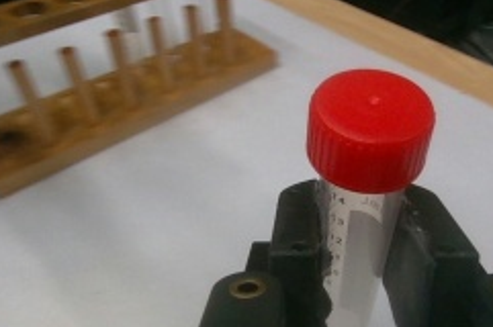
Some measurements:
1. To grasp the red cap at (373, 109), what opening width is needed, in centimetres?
The red cap at (373, 109): about 1.6 centimetres.
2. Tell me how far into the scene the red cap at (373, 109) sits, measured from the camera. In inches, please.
Around 2.3 inches.
